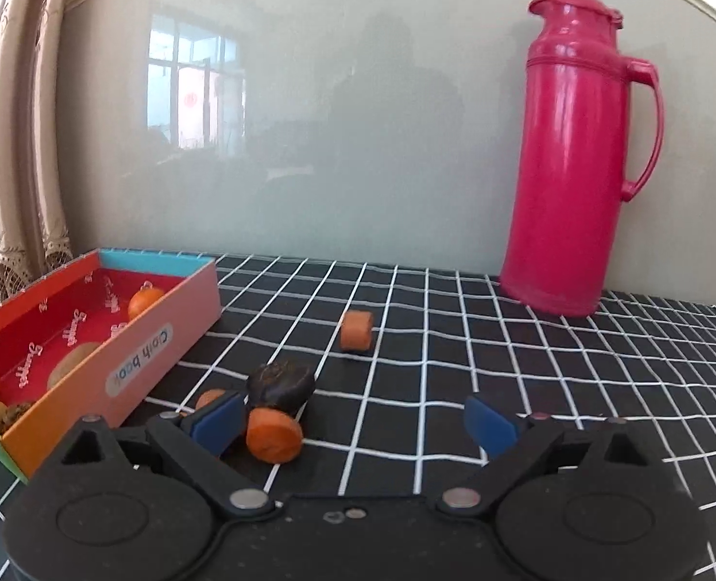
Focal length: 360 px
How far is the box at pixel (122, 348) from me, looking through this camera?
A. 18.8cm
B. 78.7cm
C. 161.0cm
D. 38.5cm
A

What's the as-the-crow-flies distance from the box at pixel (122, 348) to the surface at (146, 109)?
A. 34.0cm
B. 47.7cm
B

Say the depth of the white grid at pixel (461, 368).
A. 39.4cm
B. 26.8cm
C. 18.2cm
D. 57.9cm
B

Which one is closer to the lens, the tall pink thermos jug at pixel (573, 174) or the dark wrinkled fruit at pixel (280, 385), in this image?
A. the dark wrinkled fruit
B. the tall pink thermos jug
A

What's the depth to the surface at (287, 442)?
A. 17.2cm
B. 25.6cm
A

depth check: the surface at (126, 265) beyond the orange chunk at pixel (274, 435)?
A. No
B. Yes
B

